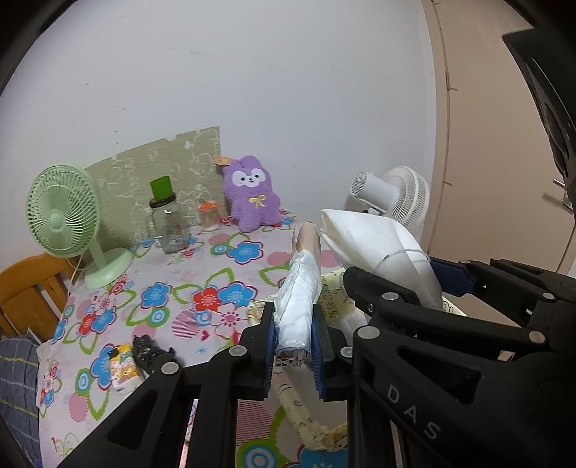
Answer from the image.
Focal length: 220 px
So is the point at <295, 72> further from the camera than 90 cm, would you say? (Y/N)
N.
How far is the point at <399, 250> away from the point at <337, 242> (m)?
Approximately 0.036 m.
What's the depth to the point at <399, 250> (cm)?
Approximately 11.3 cm.
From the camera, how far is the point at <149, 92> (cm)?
Approximately 38.9 cm.
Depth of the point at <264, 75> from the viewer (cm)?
Approximately 50.3 cm.
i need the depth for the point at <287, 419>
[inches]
Approximately 7.7 in.
